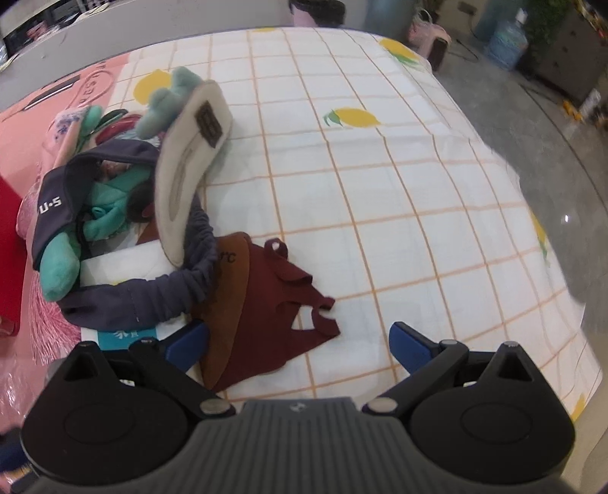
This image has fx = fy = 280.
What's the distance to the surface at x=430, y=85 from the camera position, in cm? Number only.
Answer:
28.2
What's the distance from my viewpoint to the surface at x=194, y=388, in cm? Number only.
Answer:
6.4
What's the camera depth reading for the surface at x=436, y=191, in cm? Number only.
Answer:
20.5
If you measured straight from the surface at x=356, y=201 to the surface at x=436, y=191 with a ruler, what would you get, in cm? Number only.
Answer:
7.1
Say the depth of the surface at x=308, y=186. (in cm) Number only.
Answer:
19.8
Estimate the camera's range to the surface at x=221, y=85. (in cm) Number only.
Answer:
24.3
